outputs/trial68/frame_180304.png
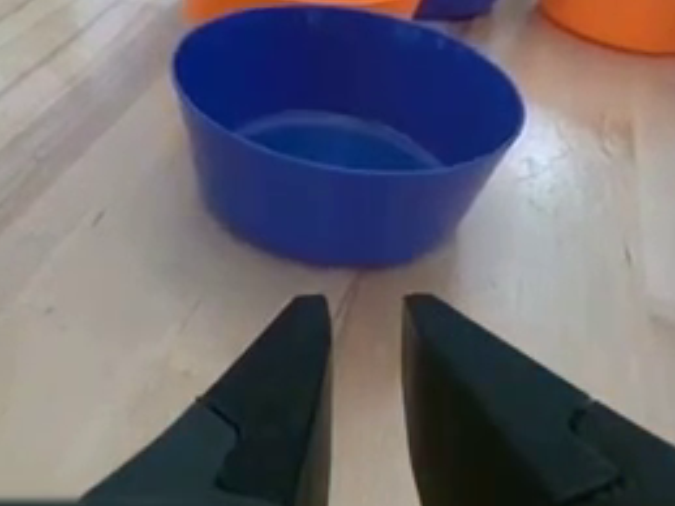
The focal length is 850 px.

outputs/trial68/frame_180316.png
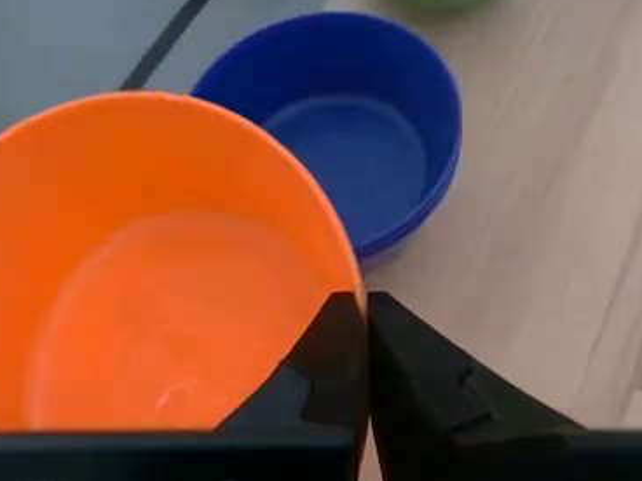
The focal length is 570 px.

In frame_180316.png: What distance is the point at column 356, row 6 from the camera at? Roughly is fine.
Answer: The depth is 33 cm.
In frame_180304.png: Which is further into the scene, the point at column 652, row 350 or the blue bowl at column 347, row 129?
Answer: Probably the blue bowl at column 347, row 129.
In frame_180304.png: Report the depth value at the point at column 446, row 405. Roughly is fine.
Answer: Approximately 8 cm.
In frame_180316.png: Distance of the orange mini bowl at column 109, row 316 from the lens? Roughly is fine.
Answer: Depth: 15 cm.
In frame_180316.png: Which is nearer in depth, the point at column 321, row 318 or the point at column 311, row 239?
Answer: The closer one is the point at column 321, row 318.
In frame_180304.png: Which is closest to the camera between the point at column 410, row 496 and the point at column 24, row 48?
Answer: The point at column 410, row 496 is closer.
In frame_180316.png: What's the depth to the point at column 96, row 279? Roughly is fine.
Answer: The camera is 16 cm from the point at column 96, row 279.
